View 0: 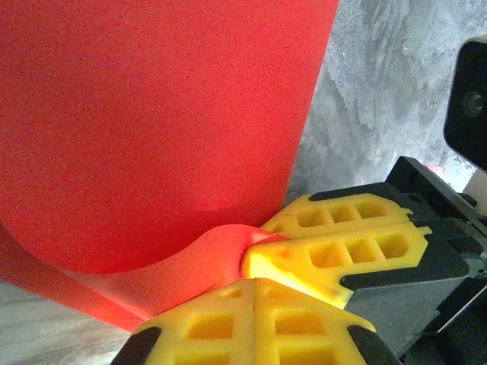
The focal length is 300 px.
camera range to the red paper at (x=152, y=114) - 2.9 in
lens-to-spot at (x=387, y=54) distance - 7.2 in
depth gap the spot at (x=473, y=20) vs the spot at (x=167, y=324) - 11.5 in
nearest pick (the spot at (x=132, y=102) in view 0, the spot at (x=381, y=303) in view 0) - the spot at (x=132, y=102) in view 0
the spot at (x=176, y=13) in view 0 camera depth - 2.8 in
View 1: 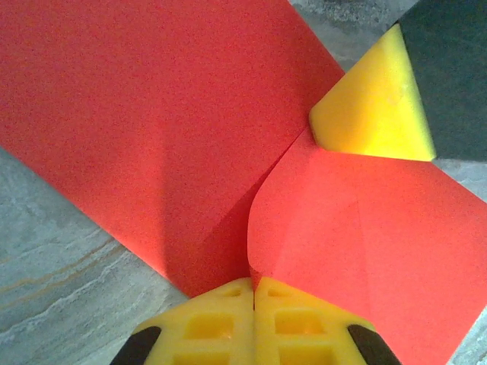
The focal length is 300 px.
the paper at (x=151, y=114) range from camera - 3.4 in
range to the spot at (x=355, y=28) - 4.7 in
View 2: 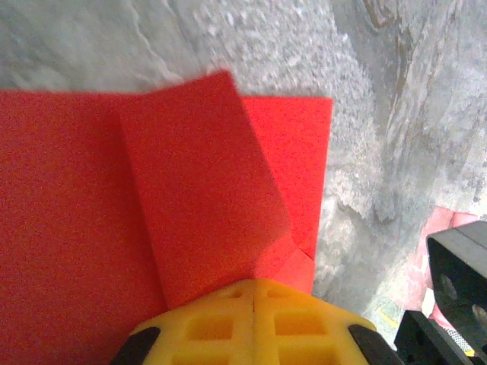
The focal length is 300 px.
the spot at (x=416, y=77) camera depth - 6.3 in
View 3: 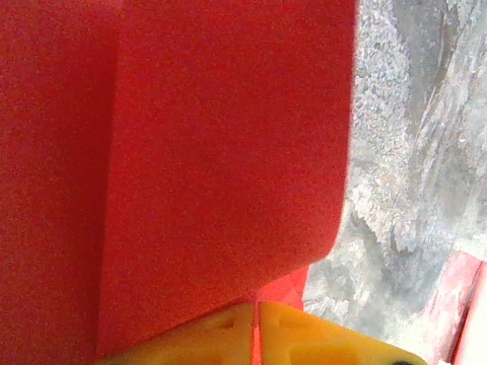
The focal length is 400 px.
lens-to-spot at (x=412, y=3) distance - 4.6 in
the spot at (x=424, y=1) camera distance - 4.9 in
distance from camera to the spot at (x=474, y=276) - 13.8 in
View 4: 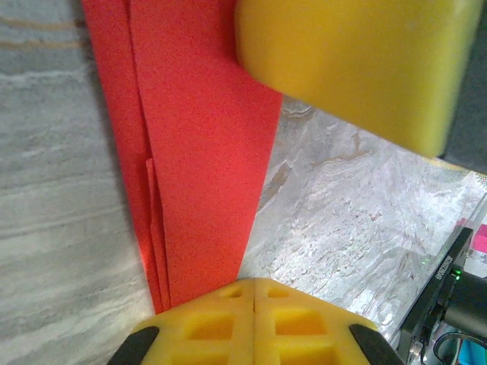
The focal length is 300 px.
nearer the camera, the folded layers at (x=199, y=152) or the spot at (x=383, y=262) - the folded layers at (x=199, y=152)
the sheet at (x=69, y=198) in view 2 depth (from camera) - 2.0 in
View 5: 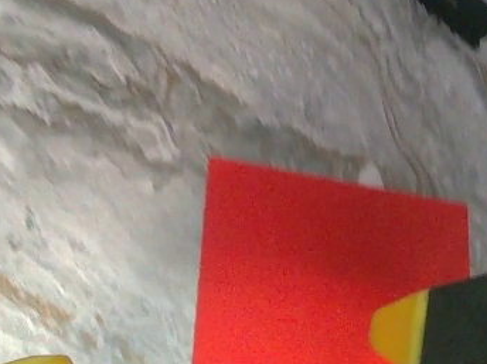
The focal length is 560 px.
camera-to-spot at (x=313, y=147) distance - 12.6 in
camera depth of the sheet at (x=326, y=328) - 12.0 in
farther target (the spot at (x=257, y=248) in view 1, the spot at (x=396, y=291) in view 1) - the spot at (x=396, y=291) in view 1
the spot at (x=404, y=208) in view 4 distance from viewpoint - 7.3 in
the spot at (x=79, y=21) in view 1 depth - 3.2 in
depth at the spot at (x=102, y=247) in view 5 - 10.2 in
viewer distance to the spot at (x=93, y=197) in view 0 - 2.7 in
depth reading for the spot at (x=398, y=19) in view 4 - 1.5 in
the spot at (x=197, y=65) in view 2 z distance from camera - 2.5 in
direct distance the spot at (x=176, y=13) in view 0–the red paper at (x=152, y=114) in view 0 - 1.0 in
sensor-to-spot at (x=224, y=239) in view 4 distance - 3.1 in
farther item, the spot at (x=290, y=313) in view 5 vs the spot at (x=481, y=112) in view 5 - the spot at (x=481, y=112) in view 5
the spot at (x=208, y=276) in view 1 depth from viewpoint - 3.5 in
